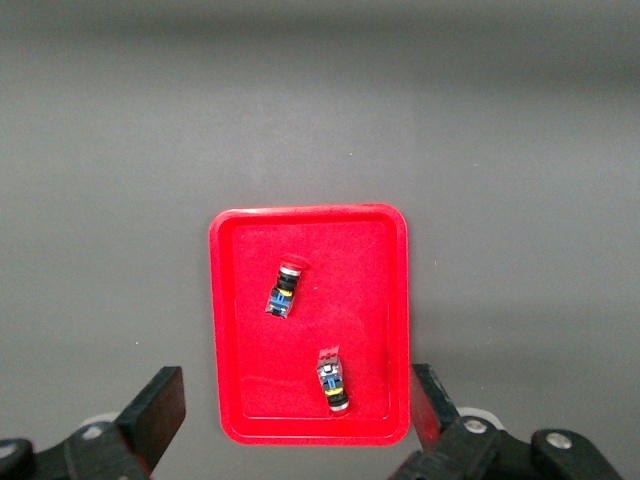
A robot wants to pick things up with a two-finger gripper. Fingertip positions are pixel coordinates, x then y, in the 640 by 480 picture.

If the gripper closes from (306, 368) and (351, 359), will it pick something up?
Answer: Yes

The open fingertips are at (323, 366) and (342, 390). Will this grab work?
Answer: No

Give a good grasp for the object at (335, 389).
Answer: [[320, 391], [352, 383]]

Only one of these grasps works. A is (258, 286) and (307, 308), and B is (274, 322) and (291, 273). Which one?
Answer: A

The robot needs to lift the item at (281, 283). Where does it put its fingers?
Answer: [[269, 282], [302, 294]]

